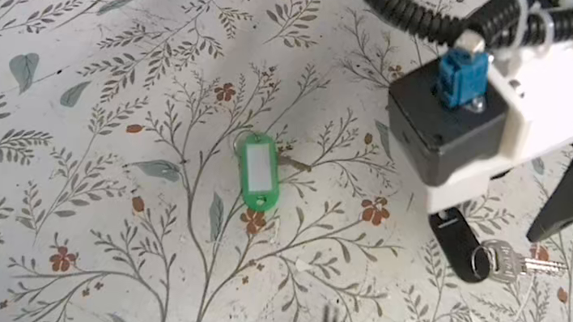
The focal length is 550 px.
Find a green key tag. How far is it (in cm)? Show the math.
Pixel: (256, 150)
Opposite edges: (257, 132), (260, 211)
Size in the image = sqrt((260 - 257)^2 + (211 - 132)^2) = 79 px
Actual size: about 4.7 cm
Distance from the camera = focal length * actual size / size in the image = 550 * 4.7 / 79 = 32.7 cm
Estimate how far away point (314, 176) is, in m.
0.349
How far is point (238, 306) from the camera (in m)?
0.297
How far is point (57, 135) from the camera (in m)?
0.342
